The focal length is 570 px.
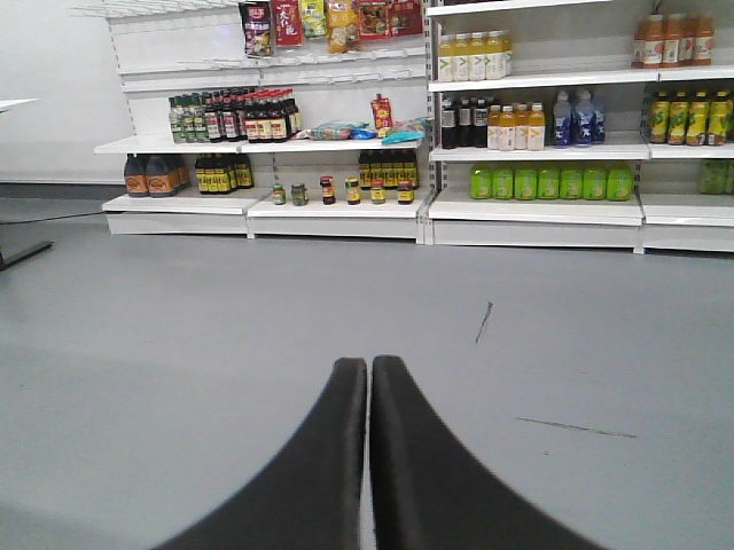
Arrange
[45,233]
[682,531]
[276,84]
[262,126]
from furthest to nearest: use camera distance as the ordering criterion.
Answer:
[45,233], [276,84], [262,126], [682,531]

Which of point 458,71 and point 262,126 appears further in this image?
point 262,126

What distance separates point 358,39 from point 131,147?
1.33 m

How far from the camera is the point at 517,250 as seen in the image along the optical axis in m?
2.51

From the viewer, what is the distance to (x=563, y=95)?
238.9 cm

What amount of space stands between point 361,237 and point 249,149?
0.70m

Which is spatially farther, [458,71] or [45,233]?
[45,233]

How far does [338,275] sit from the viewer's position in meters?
2.42

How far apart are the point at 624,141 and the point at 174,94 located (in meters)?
2.32

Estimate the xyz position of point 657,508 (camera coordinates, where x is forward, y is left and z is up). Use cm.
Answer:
(120.5, -61.7, -52.7)

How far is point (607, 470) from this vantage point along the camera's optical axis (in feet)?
4.31

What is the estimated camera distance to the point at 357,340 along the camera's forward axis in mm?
1922

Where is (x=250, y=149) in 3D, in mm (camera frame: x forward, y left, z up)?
(2789, 557, 534)

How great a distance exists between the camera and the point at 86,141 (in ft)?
11.84

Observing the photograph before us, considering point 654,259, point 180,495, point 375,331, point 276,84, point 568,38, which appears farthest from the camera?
point 276,84

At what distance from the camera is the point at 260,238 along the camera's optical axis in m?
2.90

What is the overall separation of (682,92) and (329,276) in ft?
5.32

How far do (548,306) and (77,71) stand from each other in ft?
9.84

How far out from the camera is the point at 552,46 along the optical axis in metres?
2.52

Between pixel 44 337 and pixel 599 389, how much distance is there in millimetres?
1919

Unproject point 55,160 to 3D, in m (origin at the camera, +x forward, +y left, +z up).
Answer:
(3.759, 2.020, 0.639)

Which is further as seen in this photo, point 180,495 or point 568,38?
point 568,38

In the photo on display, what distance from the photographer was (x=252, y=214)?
2858mm
